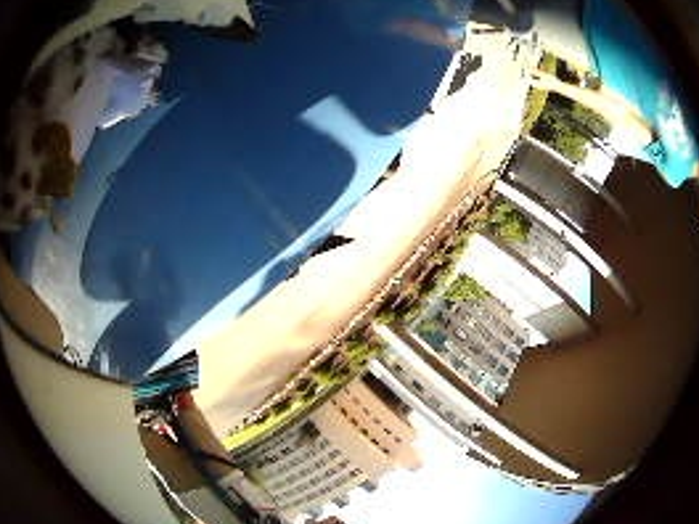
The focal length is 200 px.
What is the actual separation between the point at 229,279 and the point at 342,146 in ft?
0.598

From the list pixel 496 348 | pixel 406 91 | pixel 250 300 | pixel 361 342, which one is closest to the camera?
pixel 406 91

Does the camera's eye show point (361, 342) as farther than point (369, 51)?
Yes

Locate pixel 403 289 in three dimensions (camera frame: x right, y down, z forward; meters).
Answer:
(1.244, 0.661, 4.546)

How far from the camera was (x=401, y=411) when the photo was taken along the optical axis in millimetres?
5538

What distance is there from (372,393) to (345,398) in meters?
1.196

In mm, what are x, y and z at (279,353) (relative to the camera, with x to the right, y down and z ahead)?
(-954, 1281, 2588)

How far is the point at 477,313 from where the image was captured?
234.21 inches

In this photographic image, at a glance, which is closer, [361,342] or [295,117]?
[295,117]

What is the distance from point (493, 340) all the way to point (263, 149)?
7.638 meters

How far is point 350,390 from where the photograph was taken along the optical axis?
6.571 meters

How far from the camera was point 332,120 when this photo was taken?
0.148 m

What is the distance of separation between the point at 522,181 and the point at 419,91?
8.272 m

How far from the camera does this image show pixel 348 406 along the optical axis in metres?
6.569

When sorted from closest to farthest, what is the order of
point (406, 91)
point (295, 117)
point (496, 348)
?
point (295, 117)
point (406, 91)
point (496, 348)

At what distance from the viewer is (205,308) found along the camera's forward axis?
193 mm

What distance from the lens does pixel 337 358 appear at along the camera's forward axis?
4505 mm

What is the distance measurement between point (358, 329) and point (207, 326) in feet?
14.461

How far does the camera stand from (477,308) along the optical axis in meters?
5.974

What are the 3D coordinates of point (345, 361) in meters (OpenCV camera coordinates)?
(-0.092, 2.431, 4.689)

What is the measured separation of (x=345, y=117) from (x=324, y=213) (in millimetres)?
111

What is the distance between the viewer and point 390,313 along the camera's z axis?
4.439 meters

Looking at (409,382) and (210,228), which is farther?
(409,382)
